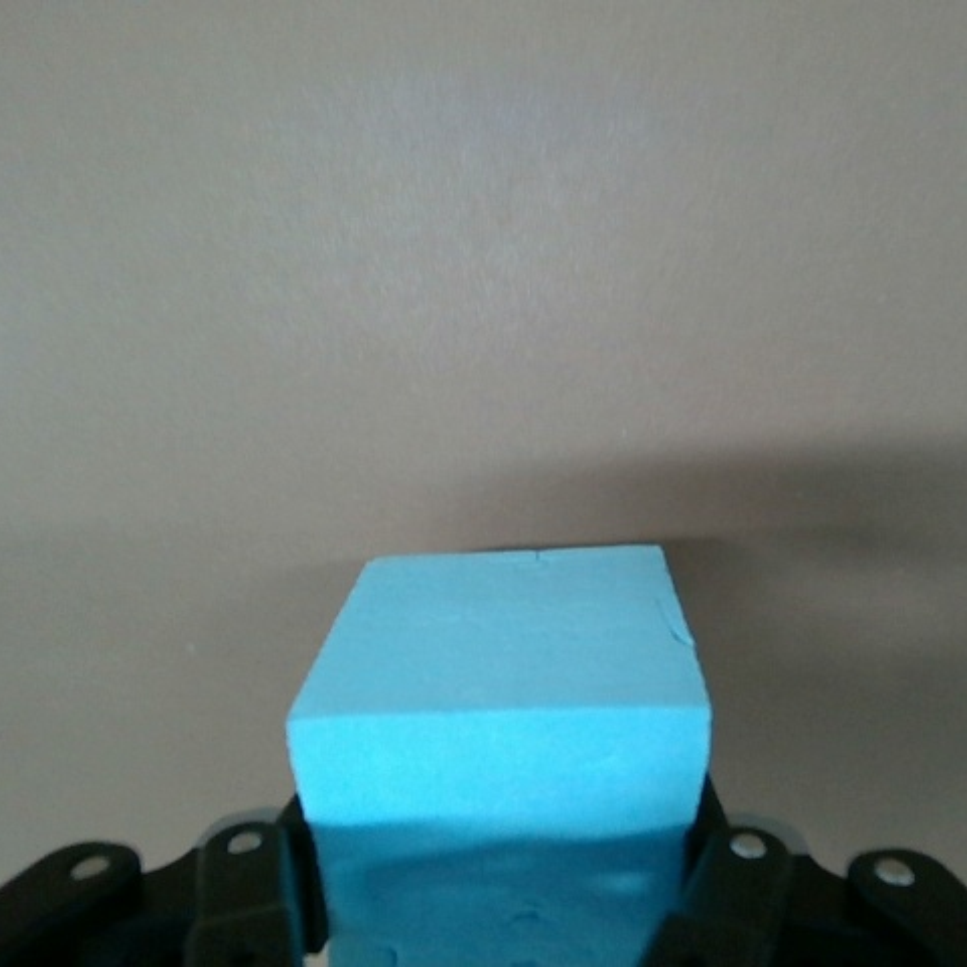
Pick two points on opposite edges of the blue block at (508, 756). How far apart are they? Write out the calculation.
Actual span ≈ 6.0 cm
Endpoints: (291, 756), (708, 756)
Apparent span = 708 - 291 = 417 px
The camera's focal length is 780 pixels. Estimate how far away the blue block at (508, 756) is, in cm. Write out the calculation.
Depth = focal length · actual span / apparent span = 780 · 6.0 / 417 = 11.2 cm
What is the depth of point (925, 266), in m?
0.185
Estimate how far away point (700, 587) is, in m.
0.205
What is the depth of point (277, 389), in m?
0.209
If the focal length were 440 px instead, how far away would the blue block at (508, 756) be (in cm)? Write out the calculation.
Depth = focal length · actual span / apparent span = 440 · 6.0 / 417 = 6.3 cm
